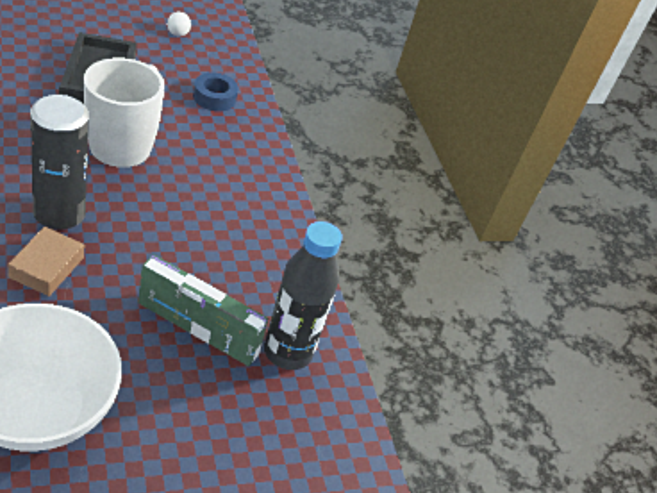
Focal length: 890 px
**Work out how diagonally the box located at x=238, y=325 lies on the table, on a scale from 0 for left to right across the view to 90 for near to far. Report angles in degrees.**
27 deg

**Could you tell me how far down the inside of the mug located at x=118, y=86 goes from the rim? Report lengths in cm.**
9 centimetres

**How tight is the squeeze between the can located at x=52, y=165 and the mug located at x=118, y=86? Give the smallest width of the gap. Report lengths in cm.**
6 centimetres

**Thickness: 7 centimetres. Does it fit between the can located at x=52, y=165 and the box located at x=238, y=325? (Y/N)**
Y

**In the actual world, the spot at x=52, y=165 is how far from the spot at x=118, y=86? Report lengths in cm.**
19 centimetres

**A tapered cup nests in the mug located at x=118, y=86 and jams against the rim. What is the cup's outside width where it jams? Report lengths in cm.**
8 centimetres

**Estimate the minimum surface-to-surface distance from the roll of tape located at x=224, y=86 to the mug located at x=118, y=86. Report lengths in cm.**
7 centimetres

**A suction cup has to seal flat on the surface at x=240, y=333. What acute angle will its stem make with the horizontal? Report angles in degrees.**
1 deg

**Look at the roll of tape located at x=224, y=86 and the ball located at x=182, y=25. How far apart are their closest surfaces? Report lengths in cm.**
10 centimetres

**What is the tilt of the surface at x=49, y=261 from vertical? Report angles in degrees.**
90 deg

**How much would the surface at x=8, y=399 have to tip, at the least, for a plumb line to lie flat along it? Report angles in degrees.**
90 deg

